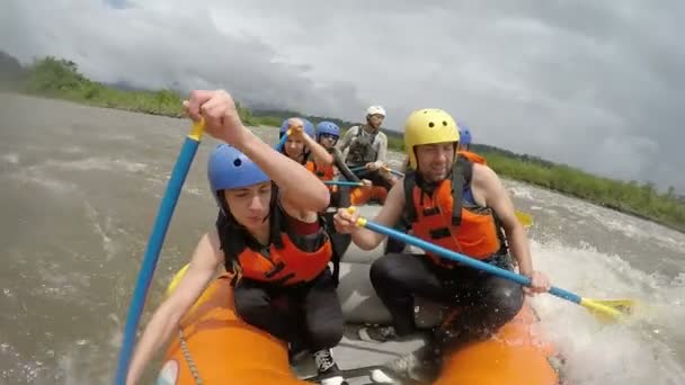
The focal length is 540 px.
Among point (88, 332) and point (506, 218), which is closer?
point (506, 218)

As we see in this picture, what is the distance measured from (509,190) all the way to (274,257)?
15.6 m

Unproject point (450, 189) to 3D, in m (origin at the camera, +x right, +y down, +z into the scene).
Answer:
(0.60, -0.02, 2.99)

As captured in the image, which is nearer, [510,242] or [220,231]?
[220,231]

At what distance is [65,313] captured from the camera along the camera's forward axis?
3.99 m

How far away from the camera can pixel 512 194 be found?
53.3ft

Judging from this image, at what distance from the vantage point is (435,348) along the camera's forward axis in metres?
3.12

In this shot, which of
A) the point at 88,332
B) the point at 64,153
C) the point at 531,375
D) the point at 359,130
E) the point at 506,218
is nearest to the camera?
the point at 531,375

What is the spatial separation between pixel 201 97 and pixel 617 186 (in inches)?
890

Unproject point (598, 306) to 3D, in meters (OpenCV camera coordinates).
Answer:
(1.45, 0.65, 3.04)

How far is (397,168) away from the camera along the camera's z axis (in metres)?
7.93

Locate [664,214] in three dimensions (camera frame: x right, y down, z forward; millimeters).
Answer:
(11387, 778, 18953)

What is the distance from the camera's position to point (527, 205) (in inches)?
568

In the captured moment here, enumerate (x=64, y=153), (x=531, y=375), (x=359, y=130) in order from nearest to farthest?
(x=531, y=375), (x=359, y=130), (x=64, y=153)

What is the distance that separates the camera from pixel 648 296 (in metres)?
7.00

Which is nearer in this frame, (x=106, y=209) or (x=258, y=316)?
(x=258, y=316)

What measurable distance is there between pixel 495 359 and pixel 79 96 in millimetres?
24231

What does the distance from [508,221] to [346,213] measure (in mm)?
974

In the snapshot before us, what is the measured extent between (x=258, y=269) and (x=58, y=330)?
2007 millimetres

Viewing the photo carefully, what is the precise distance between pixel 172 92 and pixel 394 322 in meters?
29.9

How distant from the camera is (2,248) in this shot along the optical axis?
4.97m

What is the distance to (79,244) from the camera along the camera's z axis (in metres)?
5.44

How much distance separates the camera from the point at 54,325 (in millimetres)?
3773
